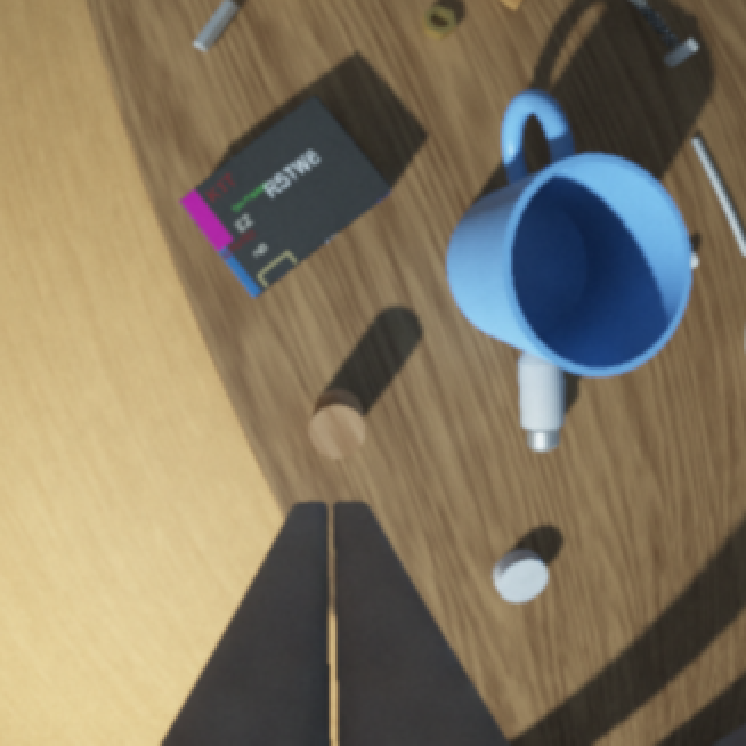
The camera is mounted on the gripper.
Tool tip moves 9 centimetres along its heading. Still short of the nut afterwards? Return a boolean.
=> True
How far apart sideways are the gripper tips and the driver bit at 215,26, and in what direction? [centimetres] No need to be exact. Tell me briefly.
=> 6 centimetres to the left, more or less.
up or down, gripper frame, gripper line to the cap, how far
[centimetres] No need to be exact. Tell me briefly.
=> Looks like 17 centimetres down.
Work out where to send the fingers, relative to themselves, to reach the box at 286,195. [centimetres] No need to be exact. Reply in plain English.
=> Approximately 2 centimetres to the left, 3 centimetres up and 17 centimetres forward.
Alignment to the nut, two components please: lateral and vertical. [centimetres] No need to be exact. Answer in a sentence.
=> Translate 6 centimetres to the right and 12 centimetres up.
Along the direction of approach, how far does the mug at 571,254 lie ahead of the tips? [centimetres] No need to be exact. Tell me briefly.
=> 18 centimetres.
